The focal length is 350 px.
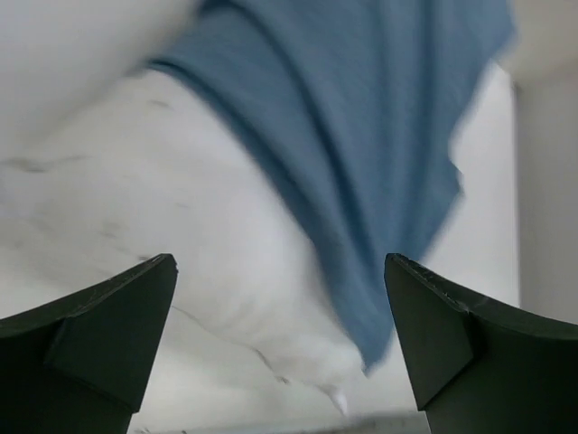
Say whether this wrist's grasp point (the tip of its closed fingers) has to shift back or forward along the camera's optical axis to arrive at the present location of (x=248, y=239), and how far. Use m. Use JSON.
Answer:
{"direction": "forward", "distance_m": 0.092}

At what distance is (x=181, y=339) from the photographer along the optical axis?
355 mm

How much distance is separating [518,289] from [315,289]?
24.63 inches

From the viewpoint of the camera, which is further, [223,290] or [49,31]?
[49,31]

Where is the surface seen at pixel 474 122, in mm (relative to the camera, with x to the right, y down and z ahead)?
(364, -193, 700)

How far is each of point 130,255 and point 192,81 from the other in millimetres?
118

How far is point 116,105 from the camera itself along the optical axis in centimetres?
22.3

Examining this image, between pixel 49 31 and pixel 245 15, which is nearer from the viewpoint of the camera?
pixel 245 15

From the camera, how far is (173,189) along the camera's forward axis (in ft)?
0.737

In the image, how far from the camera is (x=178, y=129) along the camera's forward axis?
22.5cm

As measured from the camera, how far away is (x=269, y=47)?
0.788 feet

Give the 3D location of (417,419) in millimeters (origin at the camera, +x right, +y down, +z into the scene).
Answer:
(184, 291, 512)

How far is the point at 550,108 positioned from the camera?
0.777m

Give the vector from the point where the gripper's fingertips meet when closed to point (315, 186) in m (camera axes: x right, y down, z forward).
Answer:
(0.023, -0.039, 0.095)

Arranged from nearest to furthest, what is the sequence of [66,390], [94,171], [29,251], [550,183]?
[66,390] → [94,171] → [29,251] → [550,183]

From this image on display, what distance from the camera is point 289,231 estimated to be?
0.836 ft

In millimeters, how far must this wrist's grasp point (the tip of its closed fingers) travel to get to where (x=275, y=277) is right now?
106

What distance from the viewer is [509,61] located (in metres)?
0.793

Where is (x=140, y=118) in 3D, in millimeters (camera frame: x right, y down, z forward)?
(-94, -63, 221)

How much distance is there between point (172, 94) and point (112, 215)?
85 mm

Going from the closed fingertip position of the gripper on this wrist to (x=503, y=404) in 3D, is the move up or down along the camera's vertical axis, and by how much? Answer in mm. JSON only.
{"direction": "down", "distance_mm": 21}

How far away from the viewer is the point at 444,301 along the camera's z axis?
9.2cm

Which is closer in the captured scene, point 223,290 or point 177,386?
point 223,290

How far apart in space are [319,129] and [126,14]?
10.61 inches

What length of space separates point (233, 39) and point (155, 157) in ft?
0.315

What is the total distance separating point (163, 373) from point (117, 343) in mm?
275

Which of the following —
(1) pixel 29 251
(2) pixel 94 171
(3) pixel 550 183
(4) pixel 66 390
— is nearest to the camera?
(4) pixel 66 390
